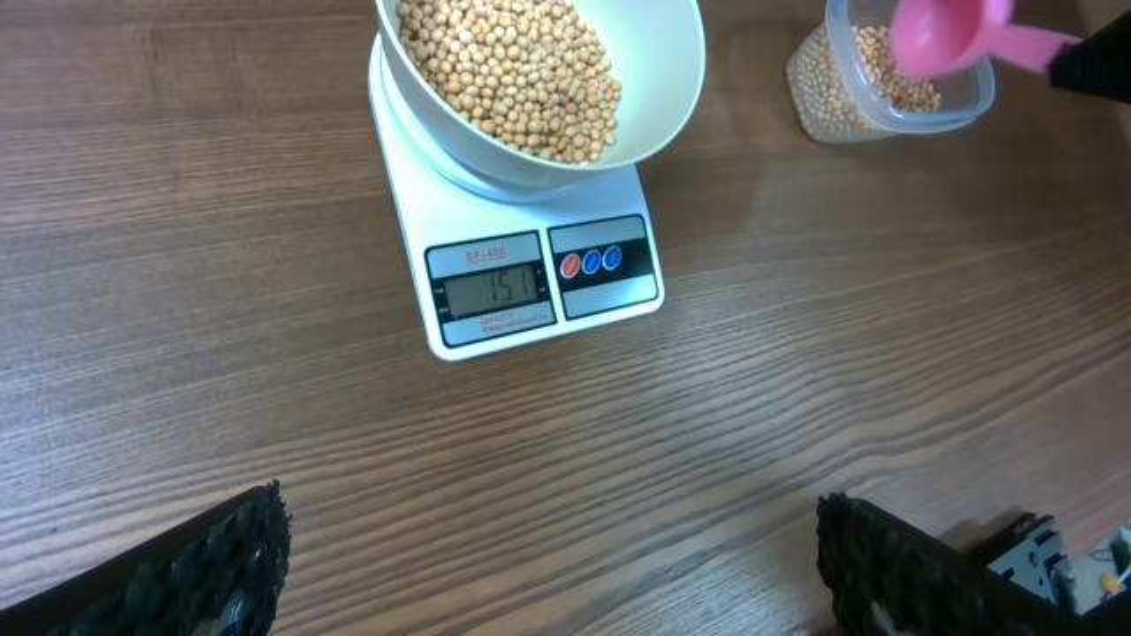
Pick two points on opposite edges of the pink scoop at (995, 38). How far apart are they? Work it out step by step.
Actual size ≈ 12.2 cm
Endpoints: (893, 38), (1078, 38)
Apparent size = 1078 − 893 = 185 px
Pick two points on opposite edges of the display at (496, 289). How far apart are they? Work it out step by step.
Actual size ≈ 4.9 cm
Endpoints: (448, 300), (533, 282)
Apparent size = √((533 − 448)² + (300 − 282)²) = 87 px
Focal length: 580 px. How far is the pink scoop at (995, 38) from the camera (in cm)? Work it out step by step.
Depth = focal length × actual size ÷ apparent size = 580 × 12.2 ÷ 185 = 38.2 cm
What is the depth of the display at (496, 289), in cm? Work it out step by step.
Depth = focal length × actual size ÷ apparent size = 580 × 4.9 ÷ 87 = 32.7 cm
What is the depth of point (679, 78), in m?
0.303
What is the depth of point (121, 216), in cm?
26.9
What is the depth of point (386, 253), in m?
0.315
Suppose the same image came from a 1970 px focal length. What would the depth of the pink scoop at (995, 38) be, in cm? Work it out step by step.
Depth = focal length × actual size ÷ apparent size = 1970 × 12.2 ÷ 185 = 129.9 cm
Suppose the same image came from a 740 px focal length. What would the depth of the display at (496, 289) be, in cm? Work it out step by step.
Depth = focal length × actual size ÷ apparent size = 740 × 4.9 ÷ 87 = 41.7 cm
